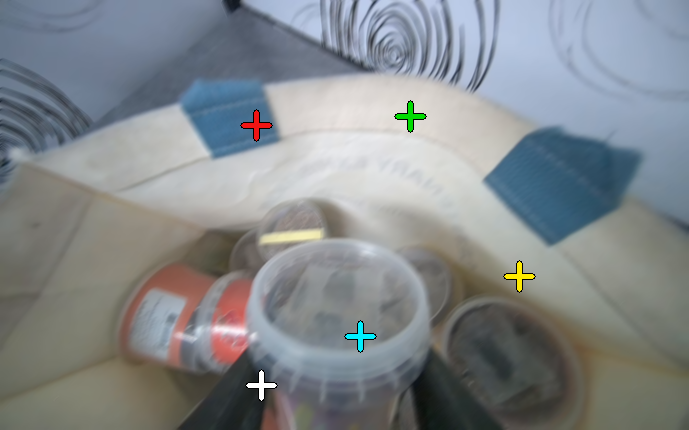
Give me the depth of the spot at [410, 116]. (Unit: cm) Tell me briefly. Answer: Approximately 12.8 cm.
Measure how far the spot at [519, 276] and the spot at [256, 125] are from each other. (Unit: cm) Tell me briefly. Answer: It comes to 16.5 cm.
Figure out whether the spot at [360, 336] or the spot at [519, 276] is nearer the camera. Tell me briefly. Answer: The closer one is the spot at [360, 336].
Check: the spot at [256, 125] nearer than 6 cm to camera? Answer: No.
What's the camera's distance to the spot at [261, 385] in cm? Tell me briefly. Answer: Around 8.6 cm.
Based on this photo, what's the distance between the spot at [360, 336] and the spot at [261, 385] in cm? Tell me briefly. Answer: The distance is about 4.1 cm.
